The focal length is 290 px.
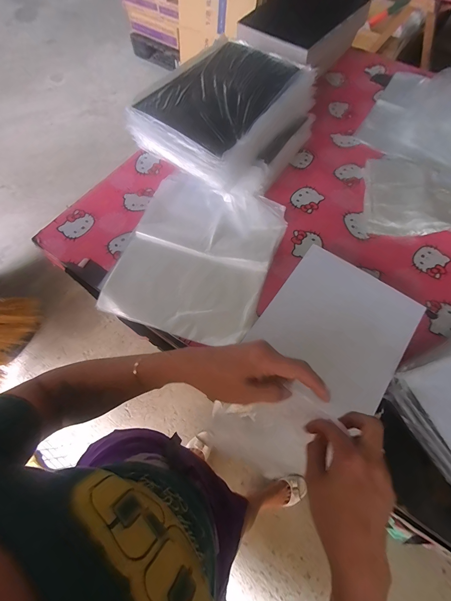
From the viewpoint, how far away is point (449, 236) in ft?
2.261

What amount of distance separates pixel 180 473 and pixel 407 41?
2.829 meters

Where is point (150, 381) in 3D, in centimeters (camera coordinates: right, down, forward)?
(-8.9, 9.6, 33.8)

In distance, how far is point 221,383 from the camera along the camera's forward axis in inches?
11.34

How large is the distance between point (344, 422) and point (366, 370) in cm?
22.6

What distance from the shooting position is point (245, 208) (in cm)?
69.7

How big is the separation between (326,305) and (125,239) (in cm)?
48.4

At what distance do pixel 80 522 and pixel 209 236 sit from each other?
56.4 cm

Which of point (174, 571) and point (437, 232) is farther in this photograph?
point (437, 232)

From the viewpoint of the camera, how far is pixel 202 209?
2.314ft

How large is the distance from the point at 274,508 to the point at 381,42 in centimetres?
287.0

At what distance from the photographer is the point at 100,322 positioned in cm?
158.3

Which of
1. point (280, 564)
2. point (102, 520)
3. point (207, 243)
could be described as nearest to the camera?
point (102, 520)

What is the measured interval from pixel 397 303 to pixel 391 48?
7.976 ft

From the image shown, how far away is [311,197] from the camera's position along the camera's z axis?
29.58 inches

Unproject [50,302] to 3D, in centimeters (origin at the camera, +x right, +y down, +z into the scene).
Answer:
(-95.8, 1.2, 156.2)

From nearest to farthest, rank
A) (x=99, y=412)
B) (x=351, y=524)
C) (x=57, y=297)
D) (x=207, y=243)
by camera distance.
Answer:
(x=351, y=524), (x=99, y=412), (x=207, y=243), (x=57, y=297)

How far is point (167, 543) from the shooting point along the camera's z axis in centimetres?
25.1

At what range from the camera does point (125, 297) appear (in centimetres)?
61.2

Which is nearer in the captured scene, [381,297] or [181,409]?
[381,297]

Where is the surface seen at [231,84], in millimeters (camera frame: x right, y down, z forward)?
(14, -551, 728)

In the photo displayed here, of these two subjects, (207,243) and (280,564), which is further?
(280,564)

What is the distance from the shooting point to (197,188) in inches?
28.98
